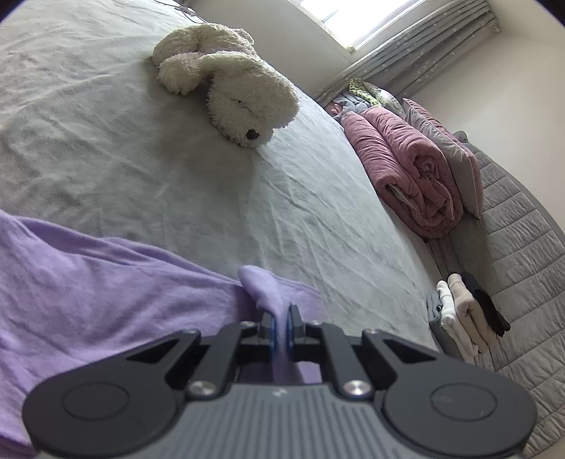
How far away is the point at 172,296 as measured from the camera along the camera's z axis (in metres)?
0.14

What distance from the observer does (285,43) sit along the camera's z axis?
1743 millimetres

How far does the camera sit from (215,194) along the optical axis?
0.791 feet

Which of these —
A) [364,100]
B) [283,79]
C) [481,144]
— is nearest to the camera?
[283,79]

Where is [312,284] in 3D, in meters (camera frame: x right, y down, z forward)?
(0.035, 0.036, 0.275)

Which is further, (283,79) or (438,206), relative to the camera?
(438,206)

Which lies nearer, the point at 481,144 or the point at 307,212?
the point at 307,212

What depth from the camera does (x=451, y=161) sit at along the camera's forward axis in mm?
855

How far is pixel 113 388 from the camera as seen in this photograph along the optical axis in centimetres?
5.2

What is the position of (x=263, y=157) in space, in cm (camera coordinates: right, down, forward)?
(-2.3, -13.5, 37.2)

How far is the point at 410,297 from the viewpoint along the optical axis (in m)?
0.52

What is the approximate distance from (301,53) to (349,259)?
221.9 centimetres

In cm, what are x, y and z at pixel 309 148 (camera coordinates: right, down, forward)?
(7.0, -23.4, 57.9)

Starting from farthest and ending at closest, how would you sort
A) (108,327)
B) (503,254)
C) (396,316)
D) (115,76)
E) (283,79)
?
(503,254), (396,316), (283,79), (115,76), (108,327)

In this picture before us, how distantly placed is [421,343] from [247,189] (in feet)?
1.39

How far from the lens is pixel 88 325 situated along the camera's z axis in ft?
0.32

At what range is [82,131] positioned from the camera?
0.15m

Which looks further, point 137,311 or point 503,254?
point 503,254

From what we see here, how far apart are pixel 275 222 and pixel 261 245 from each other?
0.05m

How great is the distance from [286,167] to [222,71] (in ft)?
0.60

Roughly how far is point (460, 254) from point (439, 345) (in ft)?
2.16

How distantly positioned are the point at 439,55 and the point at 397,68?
1.630 feet

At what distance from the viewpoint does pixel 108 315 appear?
4.30 inches
